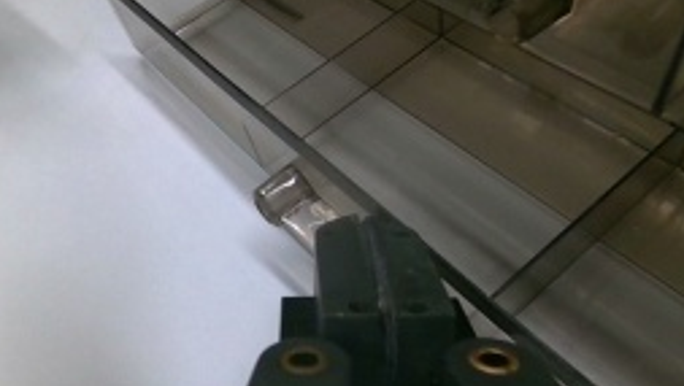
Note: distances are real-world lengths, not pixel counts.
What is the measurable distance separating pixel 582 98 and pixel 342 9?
0.266 feet

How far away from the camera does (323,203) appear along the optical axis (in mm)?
118

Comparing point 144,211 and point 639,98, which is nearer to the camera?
point 639,98

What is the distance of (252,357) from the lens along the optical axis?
0.420ft

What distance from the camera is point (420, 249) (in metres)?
0.089

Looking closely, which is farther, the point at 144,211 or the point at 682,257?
the point at 144,211

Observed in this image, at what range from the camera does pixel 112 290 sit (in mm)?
146

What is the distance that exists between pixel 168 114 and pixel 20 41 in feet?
0.289

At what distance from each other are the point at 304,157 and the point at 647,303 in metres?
0.075

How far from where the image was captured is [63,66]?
20.8cm

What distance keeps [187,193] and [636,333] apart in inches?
4.46

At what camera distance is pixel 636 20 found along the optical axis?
93 millimetres

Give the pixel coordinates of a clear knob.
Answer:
(293, 198)

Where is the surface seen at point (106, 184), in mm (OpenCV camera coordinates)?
(-69, -2, 168)

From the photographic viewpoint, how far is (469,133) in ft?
0.506

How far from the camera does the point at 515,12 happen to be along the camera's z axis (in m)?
0.098

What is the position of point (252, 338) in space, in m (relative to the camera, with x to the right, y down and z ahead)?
(-0.020, 0.033, 0.131)

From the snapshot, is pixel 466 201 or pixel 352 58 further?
pixel 352 58
